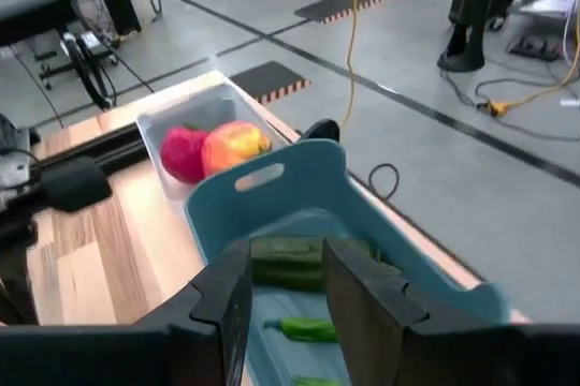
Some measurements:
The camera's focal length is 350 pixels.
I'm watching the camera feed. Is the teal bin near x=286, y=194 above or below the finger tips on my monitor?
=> In the picture, the teal bin near x=286, y=194 is above the finger tips.
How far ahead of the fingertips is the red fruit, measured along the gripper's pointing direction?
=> 0.271 metres more.
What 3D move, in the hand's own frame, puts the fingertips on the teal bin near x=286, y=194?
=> Move the gripper 0.019 metres to the right, 0.063 metres down and 0.221 metres forward.
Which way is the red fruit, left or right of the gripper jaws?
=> The answer is left.
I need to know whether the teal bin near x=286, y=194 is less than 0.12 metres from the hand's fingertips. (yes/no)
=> No
